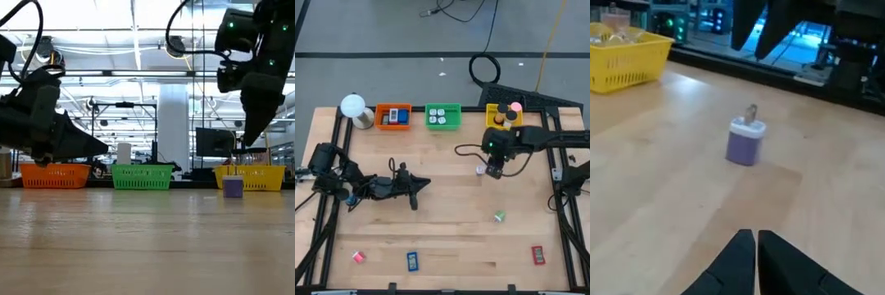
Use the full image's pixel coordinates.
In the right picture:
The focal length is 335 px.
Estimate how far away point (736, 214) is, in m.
0.24
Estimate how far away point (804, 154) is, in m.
0.34
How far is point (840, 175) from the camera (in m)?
0.32
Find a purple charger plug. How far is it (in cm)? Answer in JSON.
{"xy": [745, 140], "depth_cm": 29.0}
